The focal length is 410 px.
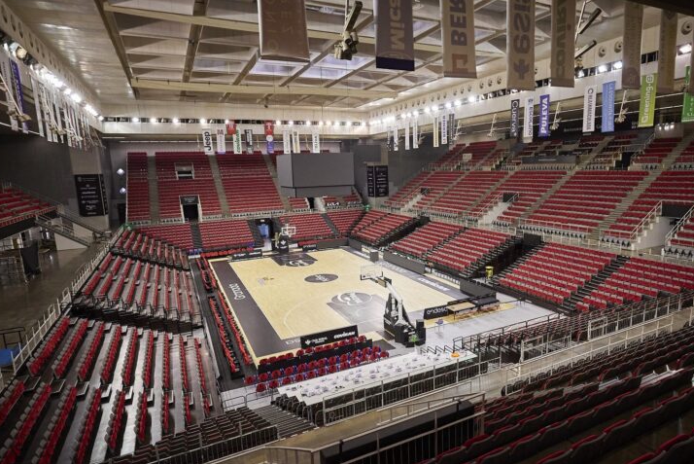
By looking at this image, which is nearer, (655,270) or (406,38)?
(406,38)

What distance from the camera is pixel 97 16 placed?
10.9 m

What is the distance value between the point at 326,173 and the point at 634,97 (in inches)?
553

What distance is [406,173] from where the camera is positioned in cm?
3680

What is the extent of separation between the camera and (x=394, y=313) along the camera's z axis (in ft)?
47.7

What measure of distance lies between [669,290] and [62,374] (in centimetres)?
1790

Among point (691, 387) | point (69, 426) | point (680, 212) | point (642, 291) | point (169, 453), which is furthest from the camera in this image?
point (680, 212)

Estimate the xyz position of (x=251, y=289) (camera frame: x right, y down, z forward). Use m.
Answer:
(-4.60, 2.83, 21.09)

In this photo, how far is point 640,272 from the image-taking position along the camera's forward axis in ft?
47.3

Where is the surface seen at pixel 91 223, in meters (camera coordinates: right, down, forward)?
(-15.00, -0.52, 26.48)

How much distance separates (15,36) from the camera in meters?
10.3

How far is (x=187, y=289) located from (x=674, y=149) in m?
25.5

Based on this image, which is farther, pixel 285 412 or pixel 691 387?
pixel 285 412

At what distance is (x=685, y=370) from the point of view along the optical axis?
18.9ft

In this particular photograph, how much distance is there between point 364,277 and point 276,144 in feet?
60.4

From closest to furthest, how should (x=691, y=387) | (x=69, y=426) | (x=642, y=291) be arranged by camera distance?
1. (x=691, y=387)
2. (x=69, y=426)
3. (x=642, y=291)

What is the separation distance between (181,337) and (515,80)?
1345 centimetres

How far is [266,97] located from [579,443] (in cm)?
2544

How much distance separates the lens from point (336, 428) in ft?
23.4

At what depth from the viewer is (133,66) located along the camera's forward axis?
61.4 feet

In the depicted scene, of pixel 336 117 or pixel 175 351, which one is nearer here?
pixel 175 351

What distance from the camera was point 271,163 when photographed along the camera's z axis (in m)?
38.9

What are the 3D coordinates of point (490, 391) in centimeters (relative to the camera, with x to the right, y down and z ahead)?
(310, 341, 859)
